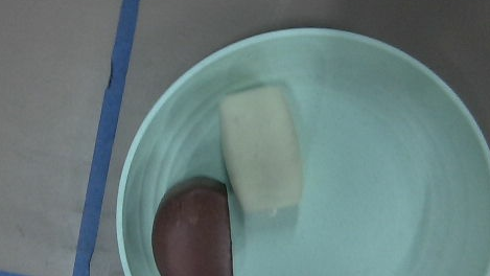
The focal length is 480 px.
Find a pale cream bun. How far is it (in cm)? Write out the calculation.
Location: (263, 147)
Endpoints: (246, 91), (276, 211)
Apparent size = √((276 - 246)² + (211 - 91)²) = 124 px
Real size ≈ 6.8 cm
Distance = focal length × real size / apparent size = 480 × 6.8 / 124 = 26.3 cm
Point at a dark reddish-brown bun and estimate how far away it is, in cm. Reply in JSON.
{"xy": [194, 243], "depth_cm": 23.5}
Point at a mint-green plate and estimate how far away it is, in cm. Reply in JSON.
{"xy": [376, 221], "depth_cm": 27.2}
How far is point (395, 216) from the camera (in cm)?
27.2
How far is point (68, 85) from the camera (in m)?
0.273
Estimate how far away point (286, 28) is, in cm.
26.6
